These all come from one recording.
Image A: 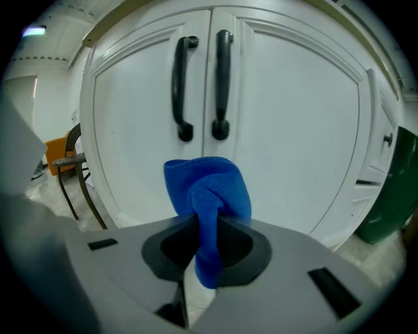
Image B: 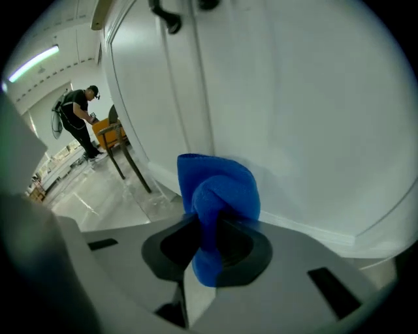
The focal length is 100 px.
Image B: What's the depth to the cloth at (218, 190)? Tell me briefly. 0.091 metres from the camera.
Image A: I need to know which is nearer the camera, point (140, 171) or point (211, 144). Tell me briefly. Point (211, 144).
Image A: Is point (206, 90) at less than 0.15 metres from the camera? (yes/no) yes
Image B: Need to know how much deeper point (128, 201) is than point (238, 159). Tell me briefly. by 0.398 metres
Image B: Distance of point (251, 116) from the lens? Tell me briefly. The depth is 0.064 metres.
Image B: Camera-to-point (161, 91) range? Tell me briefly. Its depth is about 0.093 metres.
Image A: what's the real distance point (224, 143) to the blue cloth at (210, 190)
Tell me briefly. approx 0.052 metres
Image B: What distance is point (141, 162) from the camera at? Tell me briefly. I'd estimate 0.328 metres.
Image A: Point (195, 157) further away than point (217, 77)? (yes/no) yes
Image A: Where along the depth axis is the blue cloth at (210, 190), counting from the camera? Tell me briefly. The depth is 0.099 metres.
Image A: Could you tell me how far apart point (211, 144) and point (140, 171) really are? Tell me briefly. ~0.123 metres
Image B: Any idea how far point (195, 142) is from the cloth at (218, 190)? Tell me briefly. My estimate is 0.061 metres.
